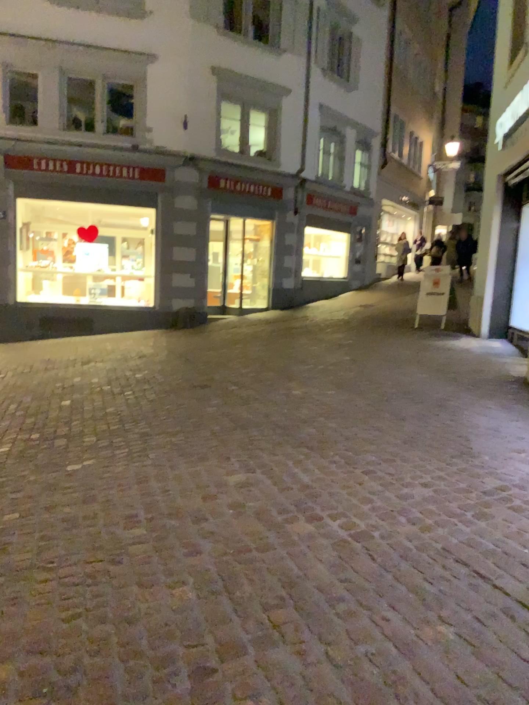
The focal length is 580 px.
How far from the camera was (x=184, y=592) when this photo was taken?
2.32 metres

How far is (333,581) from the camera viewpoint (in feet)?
7.59

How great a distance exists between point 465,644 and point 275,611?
0.66m

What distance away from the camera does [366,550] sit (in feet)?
8.31

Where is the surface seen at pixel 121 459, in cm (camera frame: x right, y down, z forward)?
(-97, 79, 399)

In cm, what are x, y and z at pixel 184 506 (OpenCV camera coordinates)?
(-42, 87, 315)

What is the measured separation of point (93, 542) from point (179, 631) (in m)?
0.91

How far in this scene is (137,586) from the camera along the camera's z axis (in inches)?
94.1

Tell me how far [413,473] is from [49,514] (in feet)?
6.75

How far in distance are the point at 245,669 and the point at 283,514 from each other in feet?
3.73

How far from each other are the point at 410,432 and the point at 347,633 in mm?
2414

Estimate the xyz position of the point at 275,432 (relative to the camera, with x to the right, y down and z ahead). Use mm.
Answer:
(91, 658, 4387)

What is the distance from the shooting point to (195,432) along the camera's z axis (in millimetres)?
4500

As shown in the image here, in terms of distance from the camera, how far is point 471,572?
2.31m

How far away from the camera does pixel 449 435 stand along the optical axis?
163 inches

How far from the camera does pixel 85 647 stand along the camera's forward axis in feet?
6.62

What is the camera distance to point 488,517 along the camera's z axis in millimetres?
2787
